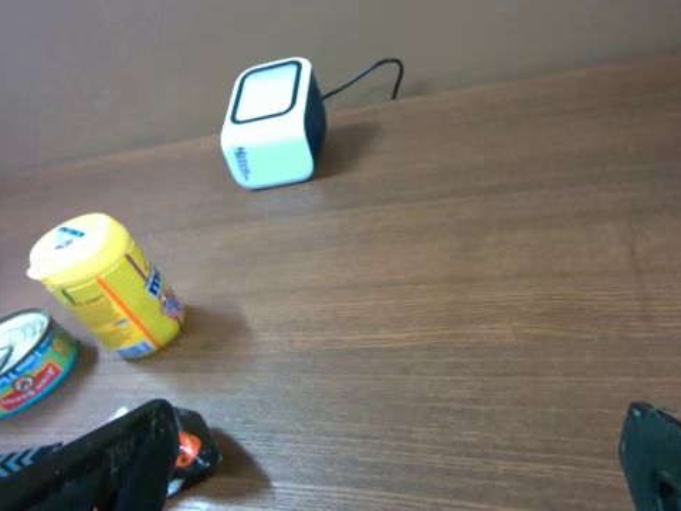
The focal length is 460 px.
The straight-line distance between the gripper tips and the can located at x=14, y=359 is three hundred thirty-four millimetres.
Compared with the fingertips, the yellow canister located at x=90, y=264 sits off to the side by one hundred eighty-seven millimetres to the left.
